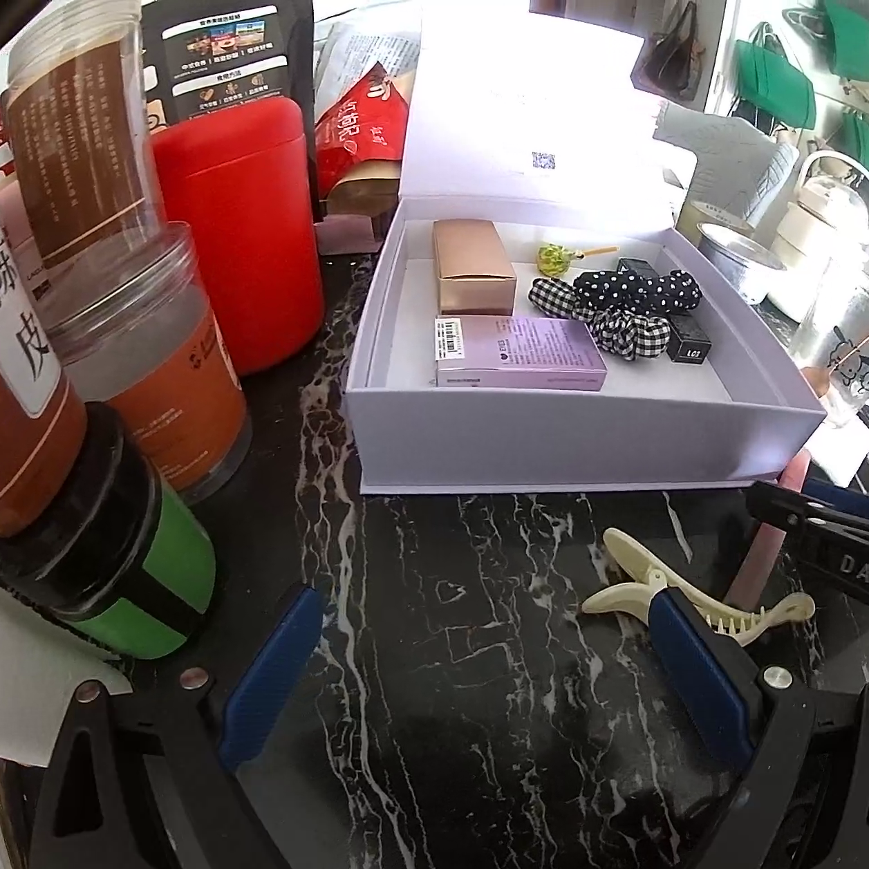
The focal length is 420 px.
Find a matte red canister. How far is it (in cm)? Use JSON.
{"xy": [235, 236], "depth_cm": 15.3}
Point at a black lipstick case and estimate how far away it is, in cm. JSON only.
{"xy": [686, 339], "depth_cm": 24.1}
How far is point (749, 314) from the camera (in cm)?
21.4
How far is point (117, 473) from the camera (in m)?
0.088
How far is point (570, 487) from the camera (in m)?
0.188
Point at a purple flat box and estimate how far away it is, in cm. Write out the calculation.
Location: (517, 353)
Endpoints: (434, 349), (601, 355)
Size in pixels = √((601 - 434)² + (355 - 349)²) = 167 px
Real size ≈ 9.1 cm
Distance from the camera = focal length · real size / size in pixels = 420 · 9.1 / 167 = 22.9 cm
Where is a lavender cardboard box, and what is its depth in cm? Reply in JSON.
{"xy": [552, 443], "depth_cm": 16.4}
